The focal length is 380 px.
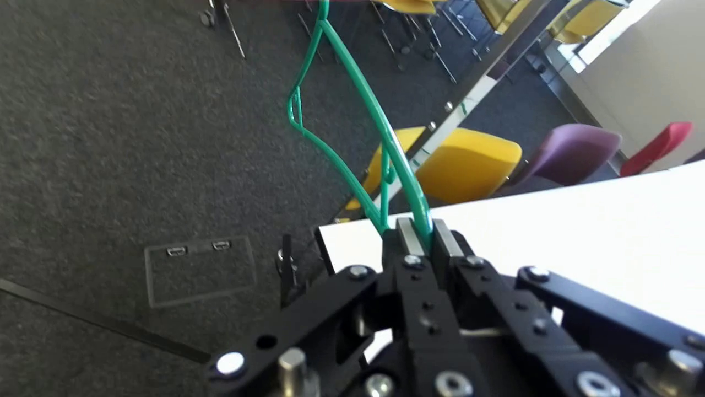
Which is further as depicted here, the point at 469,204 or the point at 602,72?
the point at 602,72

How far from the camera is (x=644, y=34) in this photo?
9.806ft

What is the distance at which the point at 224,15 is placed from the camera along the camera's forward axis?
81.60 inches

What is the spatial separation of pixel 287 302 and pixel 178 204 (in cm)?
56.5

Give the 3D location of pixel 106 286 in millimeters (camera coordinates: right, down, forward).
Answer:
(-729, 270, 1144)

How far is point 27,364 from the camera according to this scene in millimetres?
981

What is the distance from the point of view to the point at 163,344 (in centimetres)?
110.7

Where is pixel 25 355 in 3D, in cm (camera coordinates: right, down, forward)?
(-84.2, 41.2, 98.8)

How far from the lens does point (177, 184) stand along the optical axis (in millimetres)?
1416

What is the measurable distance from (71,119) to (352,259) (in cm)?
132.0

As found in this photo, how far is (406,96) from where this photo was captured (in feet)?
7.757

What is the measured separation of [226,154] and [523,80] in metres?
2.799

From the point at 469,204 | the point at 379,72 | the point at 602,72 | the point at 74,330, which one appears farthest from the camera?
the point at 602,72

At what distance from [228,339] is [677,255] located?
4.528 feet

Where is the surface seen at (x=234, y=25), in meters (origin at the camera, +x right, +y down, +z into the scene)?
(-0.615, -0.947, 2.071)

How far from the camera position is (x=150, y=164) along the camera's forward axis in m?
1.416

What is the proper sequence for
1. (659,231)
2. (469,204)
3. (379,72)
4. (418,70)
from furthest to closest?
(418,70) > (379,72) > (659,231) > (469,204)

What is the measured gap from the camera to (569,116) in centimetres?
326.9

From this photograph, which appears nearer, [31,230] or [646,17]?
[31,230]

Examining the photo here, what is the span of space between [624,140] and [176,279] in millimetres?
3563

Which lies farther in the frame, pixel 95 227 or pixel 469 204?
pixel 95 227

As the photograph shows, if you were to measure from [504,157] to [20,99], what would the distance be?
165.6 cm

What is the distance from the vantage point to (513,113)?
9.529 feet
